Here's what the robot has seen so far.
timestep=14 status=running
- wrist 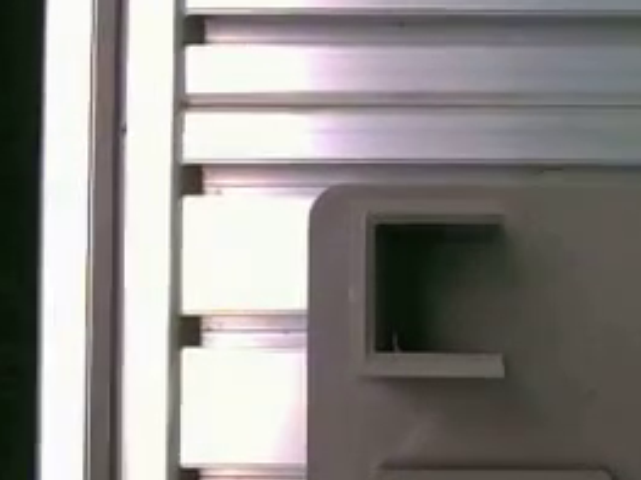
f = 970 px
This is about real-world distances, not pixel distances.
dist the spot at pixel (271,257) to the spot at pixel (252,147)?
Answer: Roughly 3.0 centimetres
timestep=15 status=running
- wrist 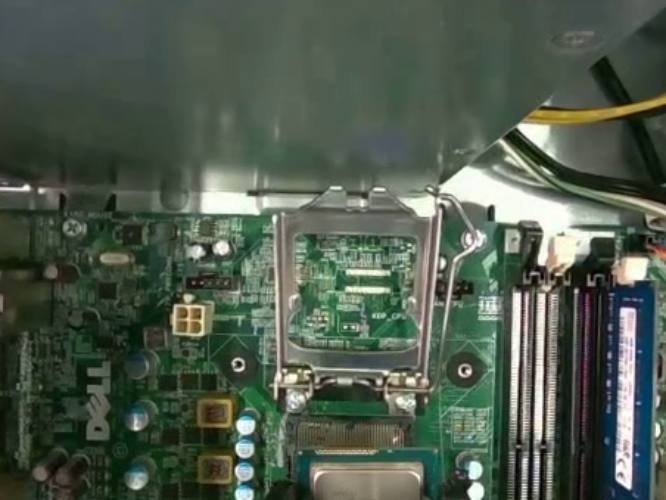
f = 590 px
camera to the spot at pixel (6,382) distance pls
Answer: Roughly 19.1 centimetres
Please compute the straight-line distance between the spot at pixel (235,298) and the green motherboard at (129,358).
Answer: Roughly 4.0 centimetres
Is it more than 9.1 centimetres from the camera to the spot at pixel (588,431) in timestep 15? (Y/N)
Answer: Y
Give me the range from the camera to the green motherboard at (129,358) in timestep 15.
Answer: Roughly 19.1 centimetres
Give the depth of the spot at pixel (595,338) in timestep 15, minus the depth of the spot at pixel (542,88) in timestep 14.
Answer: -7.1 centimetres
